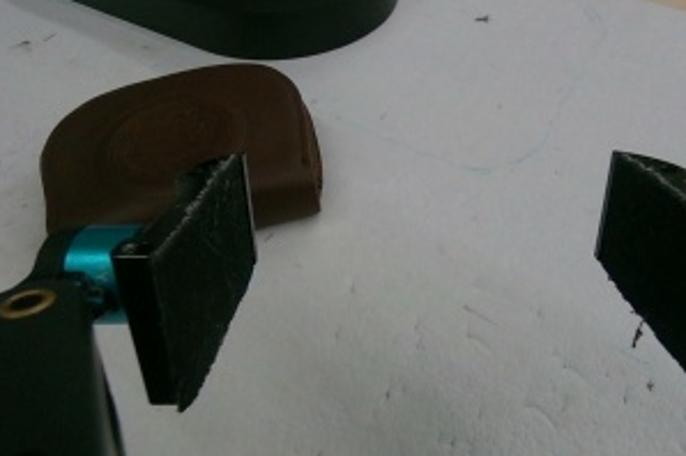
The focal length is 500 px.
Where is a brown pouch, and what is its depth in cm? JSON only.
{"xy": [201, 114], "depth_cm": 20.8}
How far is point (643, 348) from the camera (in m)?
0.171
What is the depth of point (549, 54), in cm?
28.5
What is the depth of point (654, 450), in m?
0.150
